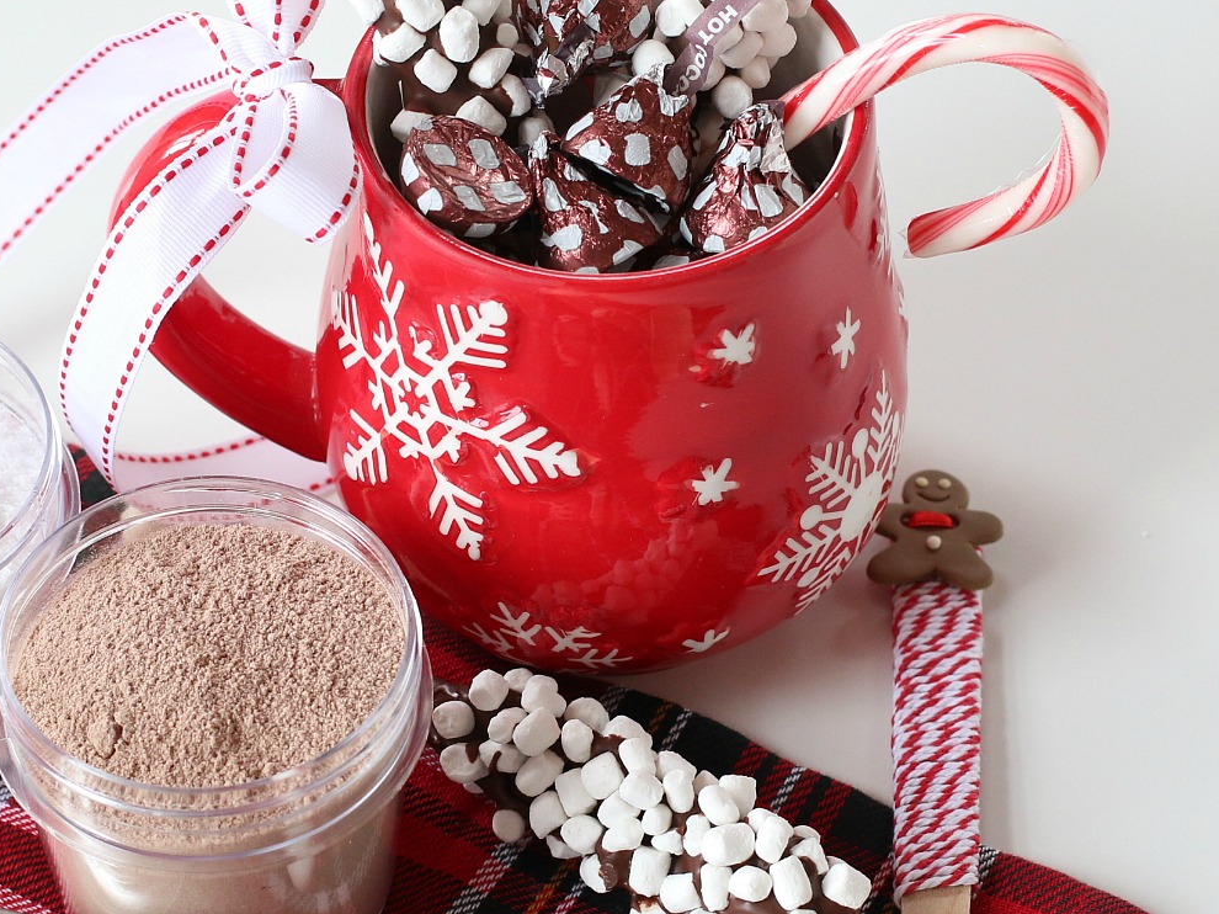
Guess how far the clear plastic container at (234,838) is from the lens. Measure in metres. ~0.493 m
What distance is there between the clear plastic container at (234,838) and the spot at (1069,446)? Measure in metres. ~0.194 m
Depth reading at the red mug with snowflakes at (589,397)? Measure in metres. ~0.502 m
